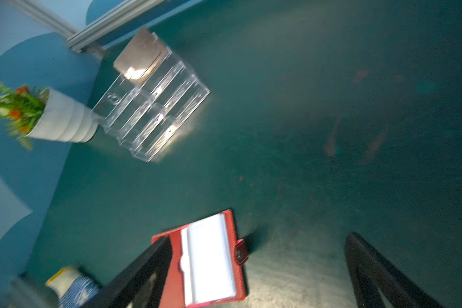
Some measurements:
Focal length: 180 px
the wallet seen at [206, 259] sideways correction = 6.9 centimeters left
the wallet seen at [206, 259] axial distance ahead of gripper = 10.0 centimeters
